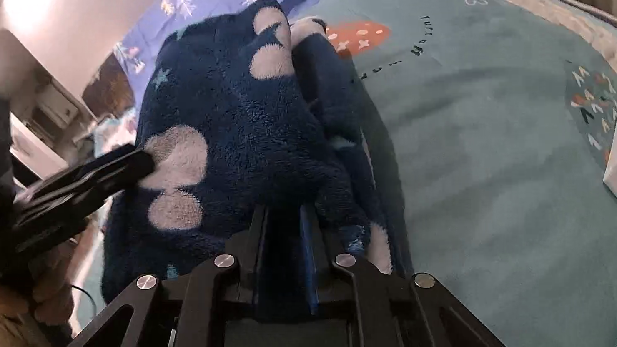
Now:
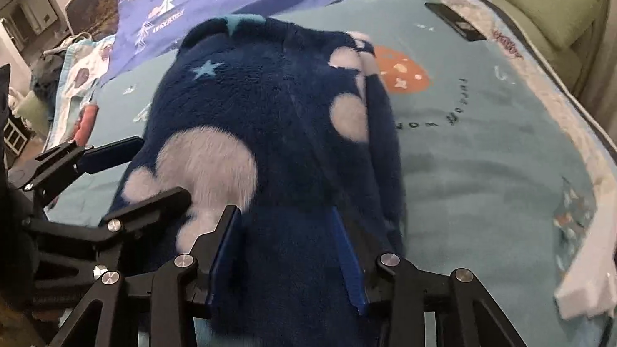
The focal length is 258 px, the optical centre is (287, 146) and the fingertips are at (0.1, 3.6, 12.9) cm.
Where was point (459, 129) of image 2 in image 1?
[426, 57]
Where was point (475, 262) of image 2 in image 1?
[475, 169]
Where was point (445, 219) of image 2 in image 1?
[425, 137]
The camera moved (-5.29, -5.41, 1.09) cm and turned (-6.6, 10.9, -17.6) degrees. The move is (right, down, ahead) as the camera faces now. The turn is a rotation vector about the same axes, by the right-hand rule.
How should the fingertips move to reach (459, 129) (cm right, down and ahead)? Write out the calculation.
In image 1: (426, 57)
Lens distortion: too large to triangulate
Estimated depth: about 20.7 cm
Right of the camera: about 16.4 cm
Down from the camera: about -1.6 cm
Offset = (right, down, depth) - fingertips = (16.4, -1.6, 20.7) - (0.1, 3.6, 12.9) = (16.3, -5.2, 7.8) cm
Would the fingertips close on that exact spot? no
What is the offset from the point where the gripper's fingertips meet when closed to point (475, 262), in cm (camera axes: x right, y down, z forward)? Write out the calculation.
In image 1: (475, 169)
Lens distortion: too large to triangulate
Estimated depth: about 13.2 cm
Right of the camera: about 13.3 cm
Down from the camera: about 8.2 cm
Offset = (right, down, depth) - fingertips = (13.3, 8.2, 13.2) - (0.1, 3.6, 12.9) = (13.2, 4.6, 0.3) cm
Would the fingertips close on that exact spot? no
